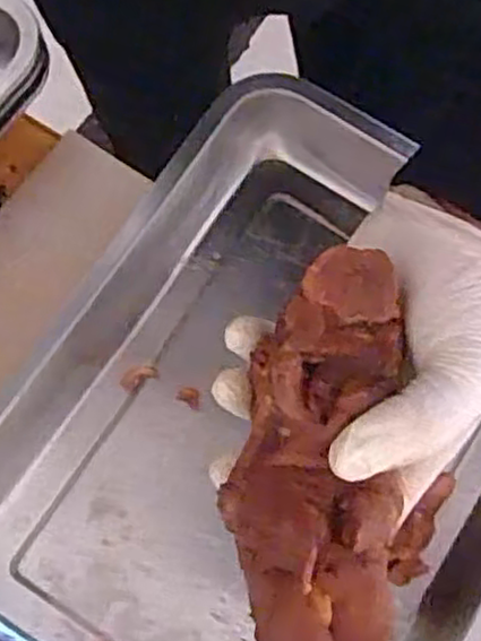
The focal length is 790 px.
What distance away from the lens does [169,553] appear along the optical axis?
1.480 feet

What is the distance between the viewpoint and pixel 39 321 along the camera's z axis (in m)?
0.494

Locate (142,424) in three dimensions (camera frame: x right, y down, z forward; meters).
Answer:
(-0.060, 0.065, 0.480)

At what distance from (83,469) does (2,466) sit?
0.047 m

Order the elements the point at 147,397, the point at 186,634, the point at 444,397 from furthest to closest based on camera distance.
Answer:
the point at 147,397 > the point at 186,634 > the point at 444,397

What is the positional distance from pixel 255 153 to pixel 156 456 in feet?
0.671

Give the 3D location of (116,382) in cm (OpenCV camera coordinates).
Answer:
(-7.7, 4.0, 48.7)

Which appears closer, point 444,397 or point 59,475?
point 444,397

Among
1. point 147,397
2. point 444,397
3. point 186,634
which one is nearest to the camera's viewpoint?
point 444,397

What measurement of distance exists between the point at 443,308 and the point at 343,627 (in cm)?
11.8

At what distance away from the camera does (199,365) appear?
0.490 m

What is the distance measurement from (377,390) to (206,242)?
0.827 feet

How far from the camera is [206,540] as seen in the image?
449mm

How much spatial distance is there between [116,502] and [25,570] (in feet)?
0.209

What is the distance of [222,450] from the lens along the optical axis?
472 mm

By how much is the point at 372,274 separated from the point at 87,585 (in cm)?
27.0

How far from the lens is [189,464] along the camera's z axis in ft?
1.542

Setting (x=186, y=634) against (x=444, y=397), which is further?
(x=186, y=634)

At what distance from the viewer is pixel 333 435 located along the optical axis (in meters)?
0.280

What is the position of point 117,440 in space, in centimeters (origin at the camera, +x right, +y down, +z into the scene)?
(-7.5, 7.4, 47.8)

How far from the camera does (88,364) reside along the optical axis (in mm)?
470

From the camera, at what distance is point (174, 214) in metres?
0.487
